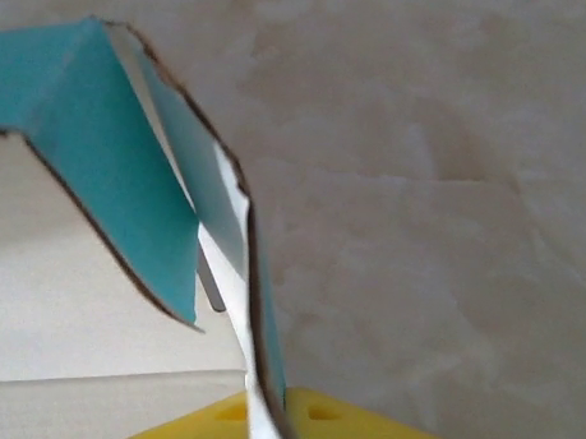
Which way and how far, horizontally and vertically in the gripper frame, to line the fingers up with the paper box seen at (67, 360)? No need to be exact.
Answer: 7 cm left, 4 cm down
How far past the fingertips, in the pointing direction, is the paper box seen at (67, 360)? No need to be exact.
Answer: 7 cm
